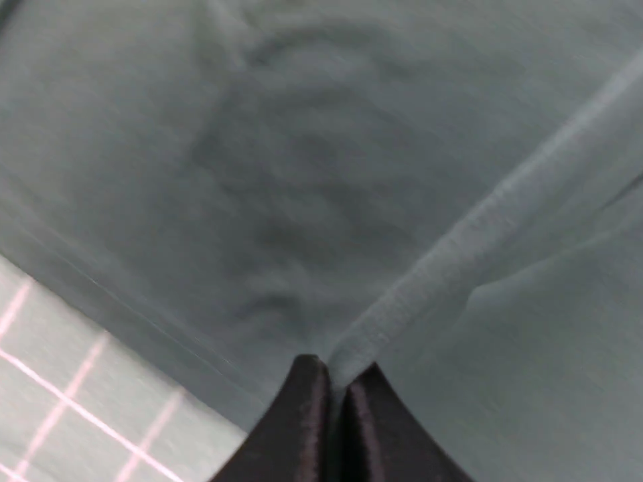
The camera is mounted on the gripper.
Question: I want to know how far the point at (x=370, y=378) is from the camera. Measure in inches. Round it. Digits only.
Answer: 4

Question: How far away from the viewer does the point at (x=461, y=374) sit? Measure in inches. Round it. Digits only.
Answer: 10

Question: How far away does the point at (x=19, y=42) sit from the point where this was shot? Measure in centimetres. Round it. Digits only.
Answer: 24

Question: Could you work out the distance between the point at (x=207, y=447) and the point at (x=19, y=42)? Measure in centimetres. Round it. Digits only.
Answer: 18

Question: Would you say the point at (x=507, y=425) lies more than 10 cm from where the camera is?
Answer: yes

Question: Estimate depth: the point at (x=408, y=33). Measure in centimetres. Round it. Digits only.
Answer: 23

